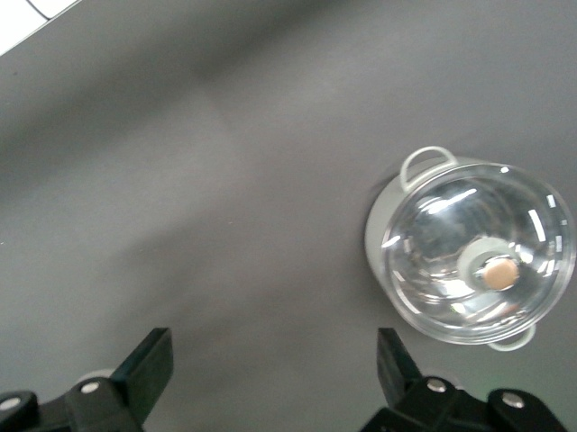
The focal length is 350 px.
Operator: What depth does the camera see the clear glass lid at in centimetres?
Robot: 40.0
